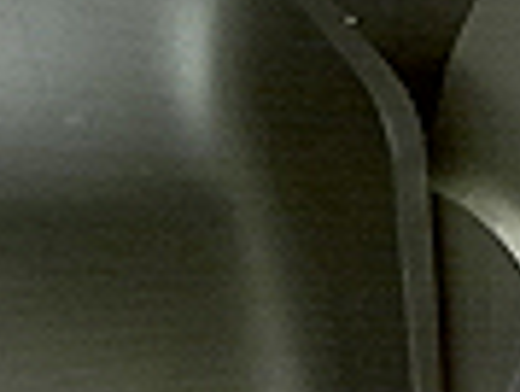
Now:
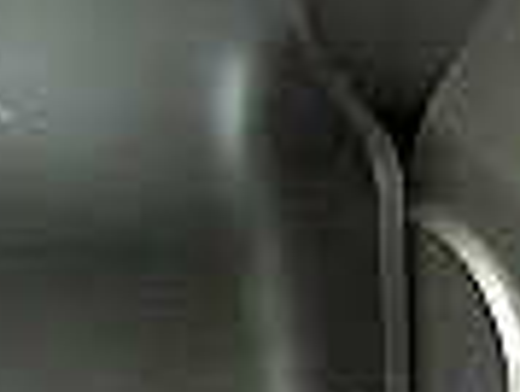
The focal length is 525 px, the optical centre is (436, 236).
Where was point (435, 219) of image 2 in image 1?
[470, 195]
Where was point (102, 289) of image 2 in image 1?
[39, 299]
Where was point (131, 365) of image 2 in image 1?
out of view
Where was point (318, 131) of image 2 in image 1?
[311, 82]
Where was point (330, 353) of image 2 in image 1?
[342, 367]
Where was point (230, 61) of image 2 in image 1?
out of view
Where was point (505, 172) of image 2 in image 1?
out of view
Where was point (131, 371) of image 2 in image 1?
out of view
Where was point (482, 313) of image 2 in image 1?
out of view
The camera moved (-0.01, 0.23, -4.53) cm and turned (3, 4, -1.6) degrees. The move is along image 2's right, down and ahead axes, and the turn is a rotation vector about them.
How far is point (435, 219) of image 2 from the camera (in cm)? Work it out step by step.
Match in image 1: (470, 195)
Lens distortion: small
Corrected for the turn = (470, 195) rotated by (-3, -4, 1.6) degrees = (434, 223)
Parallax in y = 223 - 219 = 4 px, too small to triangulate
Estimated depth ≈ 18.1 cm
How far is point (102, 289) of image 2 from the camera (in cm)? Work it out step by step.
Match in image 1: (39, 299)
Lens distortion: small
Corrected for the turn = (39, 299) rotated by (-3, -4, 1.6) degrees = (-27, 319)
Parallax in x = -27 - 102 = -129 px
Pixels from centre = -27 - 436 = -463 px
Depth = (focal length · move right - pixels from centre · move ahead) / parallax = (525 · (-0.01) - (-463) · (-4.53)) / (-129) = (-5.25 - 2097.39) / (-129) = -2102.64 / (-129) = 16.3 cm
